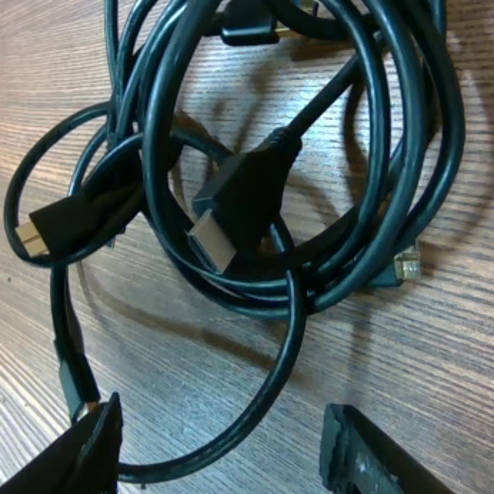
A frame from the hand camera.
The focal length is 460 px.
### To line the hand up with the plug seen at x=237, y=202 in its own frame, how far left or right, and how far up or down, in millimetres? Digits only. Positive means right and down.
(2, -33)

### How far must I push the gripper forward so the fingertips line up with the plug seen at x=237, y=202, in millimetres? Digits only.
46

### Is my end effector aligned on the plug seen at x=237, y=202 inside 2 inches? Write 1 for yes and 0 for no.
1

